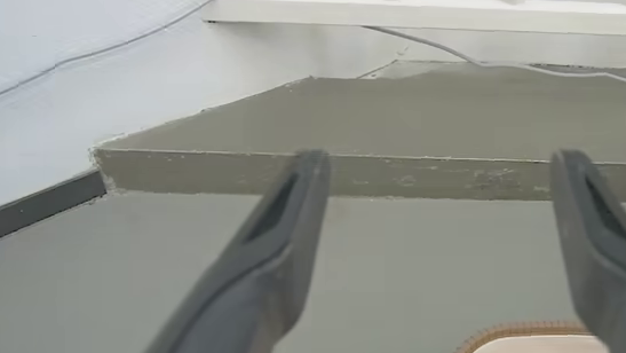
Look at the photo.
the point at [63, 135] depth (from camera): 32.5 inches
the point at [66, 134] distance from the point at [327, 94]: 15.3 inches
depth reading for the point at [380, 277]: 28.3 inches
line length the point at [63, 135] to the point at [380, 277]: 18.7 inches
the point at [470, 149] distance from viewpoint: 31.5 inches
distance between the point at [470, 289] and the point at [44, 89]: 23.8 inches
